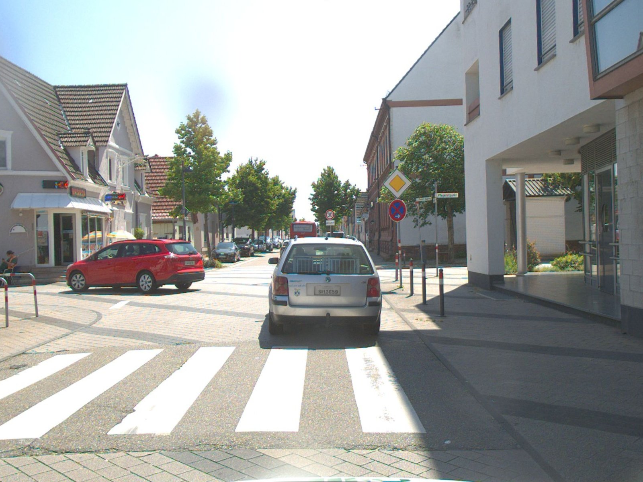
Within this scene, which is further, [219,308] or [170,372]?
[219,308]

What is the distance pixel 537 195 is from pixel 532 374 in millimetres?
27996

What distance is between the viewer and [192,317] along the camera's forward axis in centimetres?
1228

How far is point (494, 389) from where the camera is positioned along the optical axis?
6258 millimetres

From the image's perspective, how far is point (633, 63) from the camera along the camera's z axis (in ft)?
25.1

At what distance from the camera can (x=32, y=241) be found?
87.7 ft

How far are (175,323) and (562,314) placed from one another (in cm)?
679

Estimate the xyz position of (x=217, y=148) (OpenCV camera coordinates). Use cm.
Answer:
(-640, -538, 3978)

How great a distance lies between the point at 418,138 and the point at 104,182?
1574 cm

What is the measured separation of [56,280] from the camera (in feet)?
86.0

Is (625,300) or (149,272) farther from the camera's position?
(149,272)

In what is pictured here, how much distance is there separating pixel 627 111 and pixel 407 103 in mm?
31802

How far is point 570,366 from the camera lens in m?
7.06

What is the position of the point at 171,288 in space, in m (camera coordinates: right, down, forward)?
(-4.52, 1.36, 19.59)

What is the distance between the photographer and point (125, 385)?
6.79m

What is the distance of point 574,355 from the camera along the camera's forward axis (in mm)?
7622

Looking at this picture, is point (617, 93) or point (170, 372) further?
point (617, 93)

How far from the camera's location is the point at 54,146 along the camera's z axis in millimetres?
27347

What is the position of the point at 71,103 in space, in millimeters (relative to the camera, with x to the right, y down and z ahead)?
(-12645, -6636, 32823)

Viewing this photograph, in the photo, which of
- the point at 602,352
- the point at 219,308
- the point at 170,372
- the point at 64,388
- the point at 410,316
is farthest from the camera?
the point at 219,308

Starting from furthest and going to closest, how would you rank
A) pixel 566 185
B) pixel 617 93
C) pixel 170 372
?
1. pixel 566 185
2. pixel 617 93
3. pixel 170 372

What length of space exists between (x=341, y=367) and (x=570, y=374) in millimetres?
2453

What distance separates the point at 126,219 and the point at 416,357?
29.3 m
